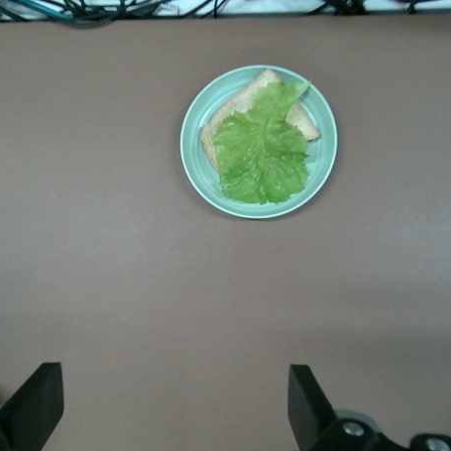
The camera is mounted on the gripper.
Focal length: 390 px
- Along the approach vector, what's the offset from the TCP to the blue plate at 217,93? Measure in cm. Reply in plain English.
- Along the gripper's pointing direction, the blue plate at 217,93 lies ahead of the fingertips by 36.7 cm.
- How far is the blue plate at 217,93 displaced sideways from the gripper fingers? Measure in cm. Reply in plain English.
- In the left-right direction, the blue plate at 217,93 is displaced from the claw by 3.4 cm to the right.
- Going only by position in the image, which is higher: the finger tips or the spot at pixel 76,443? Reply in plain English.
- In the image, the finger tips appear higher than the spot at pixel 76,443.
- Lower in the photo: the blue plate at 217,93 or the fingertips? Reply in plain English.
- In the photo, the fingertips appear lower than the blue plate at 217,93.
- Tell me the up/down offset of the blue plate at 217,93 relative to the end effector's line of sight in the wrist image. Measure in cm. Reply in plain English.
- In tool coordinates, the vertical delta from the gripper's pointing axis to the blue plate at 217,93 is 22.9 cm up.
